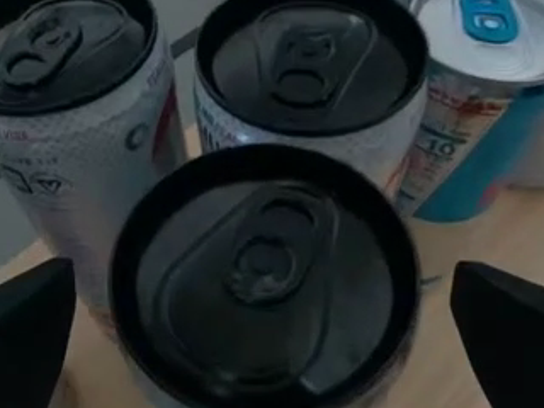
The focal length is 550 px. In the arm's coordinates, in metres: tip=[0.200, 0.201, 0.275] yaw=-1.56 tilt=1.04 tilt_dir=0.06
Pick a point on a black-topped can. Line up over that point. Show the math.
Black-topped can: at (262, 284)
Spot straight below the gripper: (278, 291)
Error right in the picture: about -0.003 m
Error up in the picture: about -0.006 m
Picture right, in the arm's axes = (cos(yaw), sin(yaw)) = (cos(-1.56), sin(-1.56)) = (0.011, -1.000)
Picture up, in the arm's axes = (-sin(yaw), cos(yaw)) = (1.000, 0.011)
Move = error right * picture right + error up * picture up = -0.003 * (0.011, -1.000) + (-0.006) * (1.000, 0.011) = (-0.006, 0.003) m
Goal = tip + move = (0.200, 0.201) + (-0.006, 0.003) = (0.194, 0.204) m
Distance to move = sqrt((-0.006)^2 + 0.003^2) = 0.007 m
Already lined up (within 0.02 m)? 0.007 < 0.02, so yes
